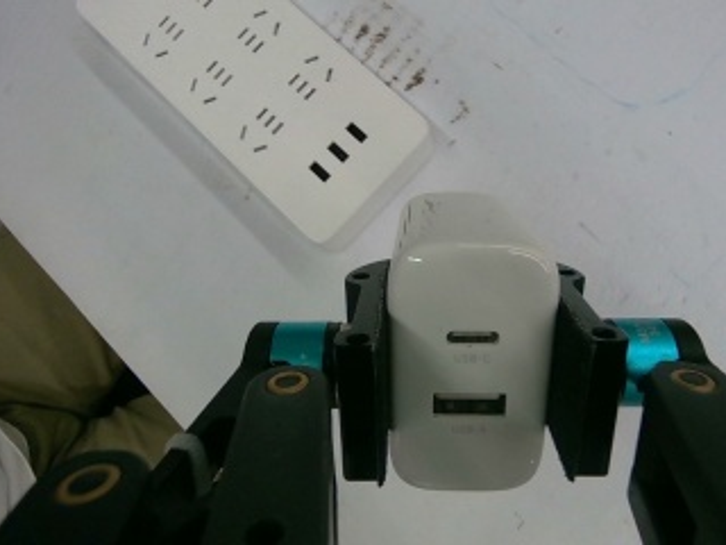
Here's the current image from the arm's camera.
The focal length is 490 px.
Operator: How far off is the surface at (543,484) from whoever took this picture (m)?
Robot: 0.247 m.
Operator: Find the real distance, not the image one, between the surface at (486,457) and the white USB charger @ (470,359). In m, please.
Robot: 0.023 m.
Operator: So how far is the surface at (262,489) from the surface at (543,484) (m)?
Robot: 0.236 m.
